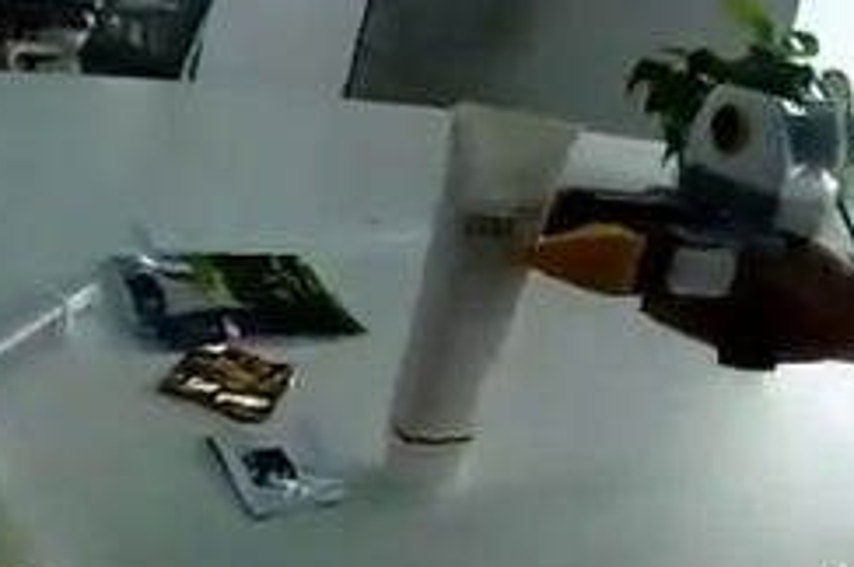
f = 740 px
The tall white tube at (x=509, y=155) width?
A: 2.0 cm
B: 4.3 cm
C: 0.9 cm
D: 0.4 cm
B

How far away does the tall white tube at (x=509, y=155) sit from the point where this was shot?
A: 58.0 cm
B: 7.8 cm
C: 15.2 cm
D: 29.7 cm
D

